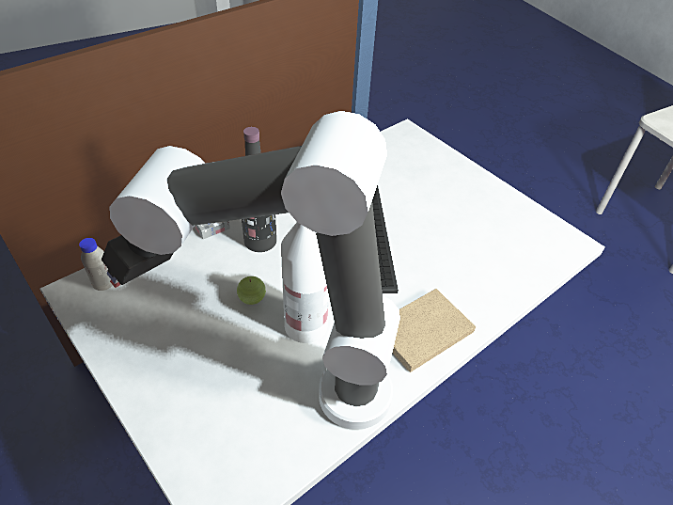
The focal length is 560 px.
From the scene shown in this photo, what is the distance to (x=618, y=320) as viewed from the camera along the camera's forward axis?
1974 mm

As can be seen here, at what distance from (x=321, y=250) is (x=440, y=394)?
3.794ft

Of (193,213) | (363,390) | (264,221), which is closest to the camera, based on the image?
(193,213)

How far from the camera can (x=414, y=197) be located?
1429mm

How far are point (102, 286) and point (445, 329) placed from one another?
28.19 inches

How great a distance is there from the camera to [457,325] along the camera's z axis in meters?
1.125

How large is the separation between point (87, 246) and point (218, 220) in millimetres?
498

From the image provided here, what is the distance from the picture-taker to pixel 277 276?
4.019 ft

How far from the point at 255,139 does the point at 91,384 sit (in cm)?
107.4

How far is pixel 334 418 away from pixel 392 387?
0.394 ft

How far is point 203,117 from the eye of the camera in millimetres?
1519

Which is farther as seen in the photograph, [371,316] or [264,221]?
[264,221]

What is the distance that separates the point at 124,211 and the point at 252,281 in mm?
442

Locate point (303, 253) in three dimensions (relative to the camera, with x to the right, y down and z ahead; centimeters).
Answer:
(-5.6, 0.2, 93.3)

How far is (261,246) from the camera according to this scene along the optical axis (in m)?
1.262

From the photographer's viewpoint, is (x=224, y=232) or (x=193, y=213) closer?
(x=193, y=213)

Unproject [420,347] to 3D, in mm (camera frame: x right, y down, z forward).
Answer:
(165, 186, 1086)

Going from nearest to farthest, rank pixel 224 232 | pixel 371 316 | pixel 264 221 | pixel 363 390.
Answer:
pixel 371 316 < pixel 363 390 < pixel 264 221 < pixel 224 232

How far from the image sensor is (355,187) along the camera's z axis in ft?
1.991

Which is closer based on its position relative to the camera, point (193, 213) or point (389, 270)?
point (193, 213)

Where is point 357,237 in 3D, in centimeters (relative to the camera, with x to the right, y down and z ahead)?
(2.7, -1.9, 69.6)

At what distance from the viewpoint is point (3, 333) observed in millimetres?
1834

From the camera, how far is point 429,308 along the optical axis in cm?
115.3
